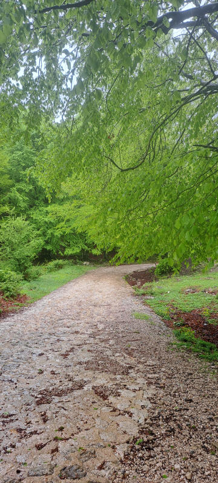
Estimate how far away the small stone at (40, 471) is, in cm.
222.7
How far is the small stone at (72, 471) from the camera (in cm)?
220.9
